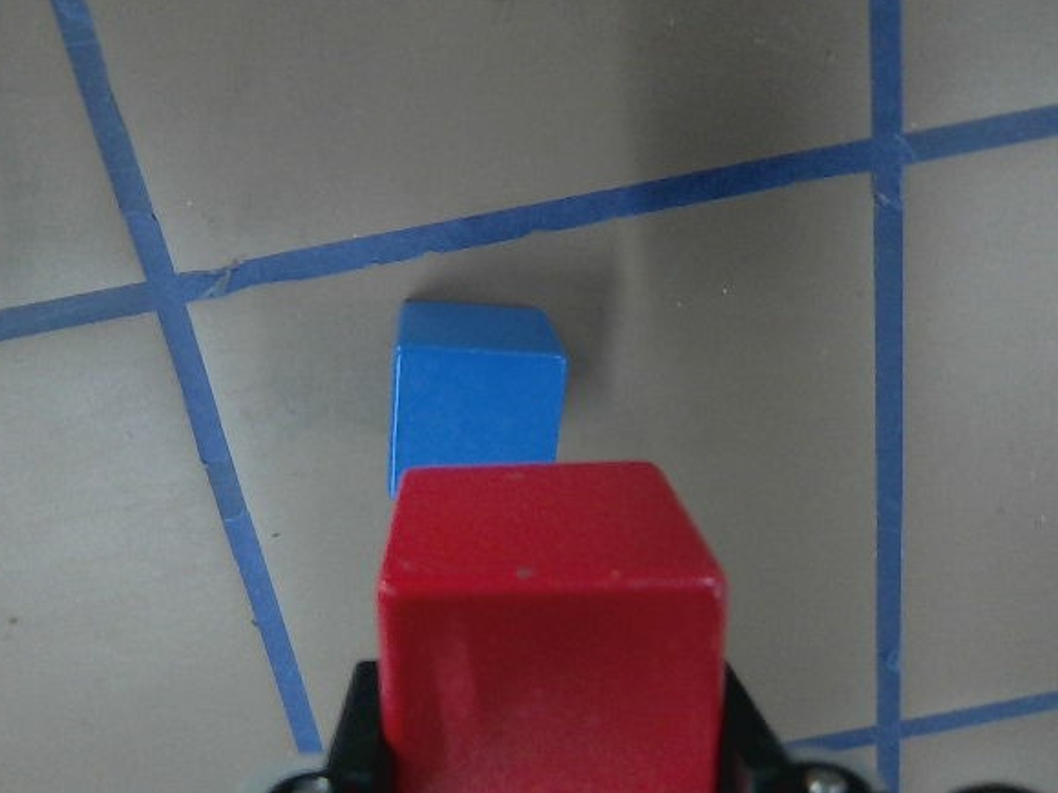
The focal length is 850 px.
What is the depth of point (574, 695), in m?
0.13
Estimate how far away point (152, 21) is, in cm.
24.7
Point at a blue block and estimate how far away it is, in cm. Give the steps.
Location: (479, 371)
Edge pixels: (393, 398), (561, 406)
Size in pixels = sqrt((561 - 393)^2 + (406 - 398)^2) = 168 px
Real size: about 4.8 cm
Distance = focal length * real size / size in pixels = 850 * 4.8 / 168 = 24.3 cm
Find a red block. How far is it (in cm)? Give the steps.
Location: (552, 594)
Edge pixels: (382, 649), (720, 649)
Size in pixels = 720 - 382 = 338 px
Real size: about 5.0 cm
Distance = focal length * real size / size in pixels = 850 * 5.0 / 338 = 12.6 cm
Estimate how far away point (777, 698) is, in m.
0.35
